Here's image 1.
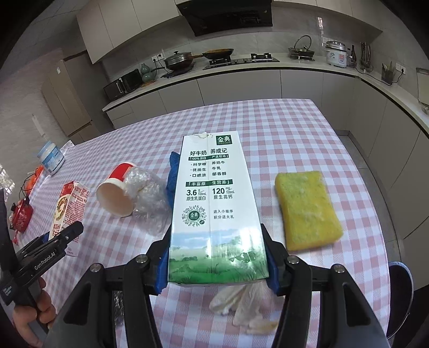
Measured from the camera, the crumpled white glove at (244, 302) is 12 cm away.
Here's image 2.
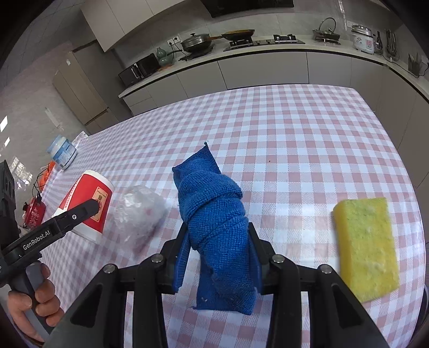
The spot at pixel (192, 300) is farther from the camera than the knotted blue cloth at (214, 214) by 3 cm.
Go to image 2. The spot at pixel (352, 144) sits 17 cm from the camera.
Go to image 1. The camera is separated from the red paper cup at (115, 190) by 21 cm.
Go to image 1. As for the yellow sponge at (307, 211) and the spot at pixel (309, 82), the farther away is the spot at pixel (309, 82).
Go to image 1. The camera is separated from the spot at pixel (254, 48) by 137 cm.
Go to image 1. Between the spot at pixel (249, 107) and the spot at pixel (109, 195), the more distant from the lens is the spot at pixel (249, 107).
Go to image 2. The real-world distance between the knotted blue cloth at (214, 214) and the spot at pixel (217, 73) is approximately 153 cm.
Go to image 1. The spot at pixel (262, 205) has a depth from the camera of 21 cm.
